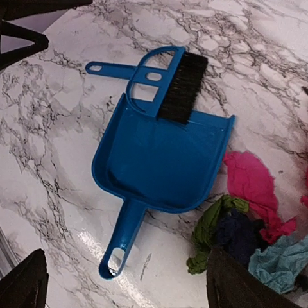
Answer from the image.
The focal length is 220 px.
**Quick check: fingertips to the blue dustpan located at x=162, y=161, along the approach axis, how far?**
13.0 cm.

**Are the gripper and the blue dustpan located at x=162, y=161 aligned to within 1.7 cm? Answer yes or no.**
No.

